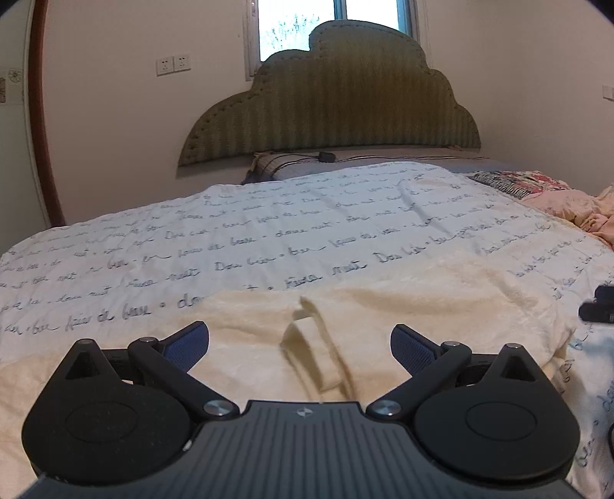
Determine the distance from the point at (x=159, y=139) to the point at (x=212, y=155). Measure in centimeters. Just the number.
29.5
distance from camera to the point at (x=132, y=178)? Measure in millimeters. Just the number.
1246
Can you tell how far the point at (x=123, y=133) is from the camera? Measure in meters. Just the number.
1.126
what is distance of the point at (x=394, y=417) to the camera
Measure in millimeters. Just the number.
59
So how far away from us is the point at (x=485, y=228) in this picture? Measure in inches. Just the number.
17.4
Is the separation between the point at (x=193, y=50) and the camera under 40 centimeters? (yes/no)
no
